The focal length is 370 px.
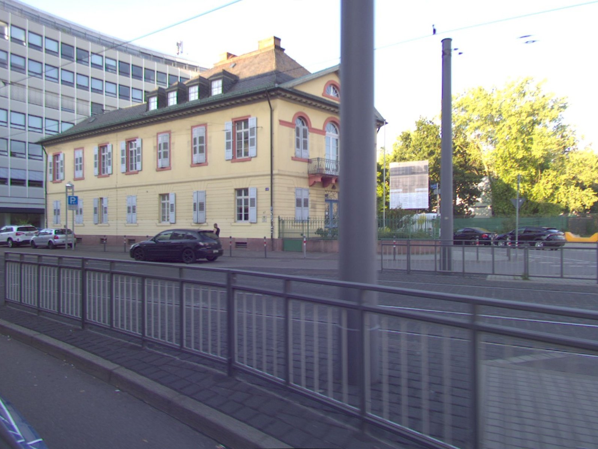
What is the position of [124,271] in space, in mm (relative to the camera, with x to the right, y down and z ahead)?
(-5622, 1482, 12038)

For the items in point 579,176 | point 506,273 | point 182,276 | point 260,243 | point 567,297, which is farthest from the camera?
point 579,176

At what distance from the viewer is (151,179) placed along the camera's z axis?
26.7m

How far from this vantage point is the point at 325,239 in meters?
19.8

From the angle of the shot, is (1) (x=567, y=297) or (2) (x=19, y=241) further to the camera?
(2) (x=19, y=241)

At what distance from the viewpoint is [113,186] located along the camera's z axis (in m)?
28.9

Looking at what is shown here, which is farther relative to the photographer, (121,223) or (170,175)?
(121,223)

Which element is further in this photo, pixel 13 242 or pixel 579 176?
pixel 579 176

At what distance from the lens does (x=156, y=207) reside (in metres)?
26.3

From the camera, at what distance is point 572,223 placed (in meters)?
39.0

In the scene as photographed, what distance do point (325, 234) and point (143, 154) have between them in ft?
51.4

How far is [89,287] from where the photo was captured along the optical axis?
346 inches

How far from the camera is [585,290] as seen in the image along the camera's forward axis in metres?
7.68

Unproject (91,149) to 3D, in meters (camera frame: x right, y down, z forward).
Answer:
(-16.99, -5.93, 30.56)

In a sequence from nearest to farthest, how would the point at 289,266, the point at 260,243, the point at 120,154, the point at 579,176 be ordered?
the point at 289,266, the point at 260,243, the point at 120,154, the point at 579,176

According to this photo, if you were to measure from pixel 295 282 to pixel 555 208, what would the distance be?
174 ft

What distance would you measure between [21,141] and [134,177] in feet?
86.0

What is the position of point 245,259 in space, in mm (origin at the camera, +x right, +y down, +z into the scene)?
(-2520, 1598, 17636)

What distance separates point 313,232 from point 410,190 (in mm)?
29282

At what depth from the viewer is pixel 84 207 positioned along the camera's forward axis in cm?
3099

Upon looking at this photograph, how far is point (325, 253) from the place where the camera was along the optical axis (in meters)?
19.5

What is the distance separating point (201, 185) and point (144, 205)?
578 cm

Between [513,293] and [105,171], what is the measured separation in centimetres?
3043
